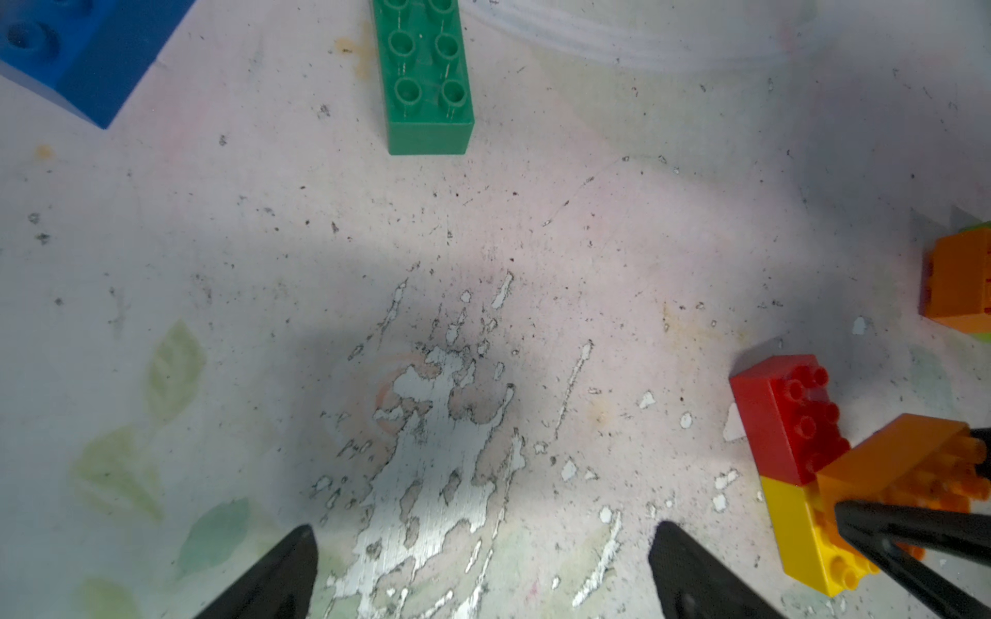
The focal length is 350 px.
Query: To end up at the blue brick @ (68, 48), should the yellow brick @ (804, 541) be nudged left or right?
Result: left
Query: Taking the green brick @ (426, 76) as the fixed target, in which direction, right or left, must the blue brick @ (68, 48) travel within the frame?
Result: right
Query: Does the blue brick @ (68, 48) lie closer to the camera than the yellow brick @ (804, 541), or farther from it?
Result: closer
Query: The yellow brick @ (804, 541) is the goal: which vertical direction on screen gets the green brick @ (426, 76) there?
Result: down
